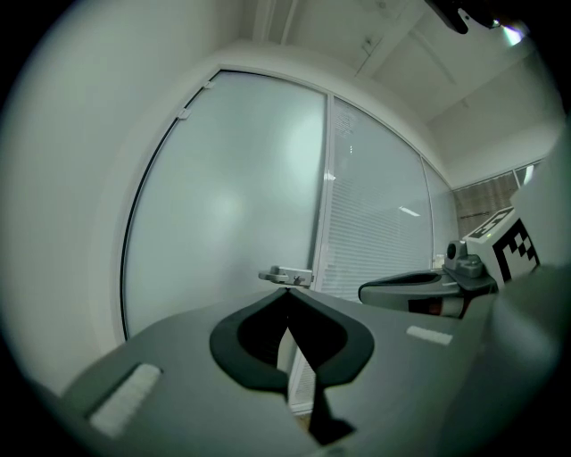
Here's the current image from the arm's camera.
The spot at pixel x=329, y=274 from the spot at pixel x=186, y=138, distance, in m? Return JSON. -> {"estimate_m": 0.969}
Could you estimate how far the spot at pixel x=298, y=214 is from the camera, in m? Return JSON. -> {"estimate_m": 0.592}
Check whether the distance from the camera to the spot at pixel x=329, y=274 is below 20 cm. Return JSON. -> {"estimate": false}
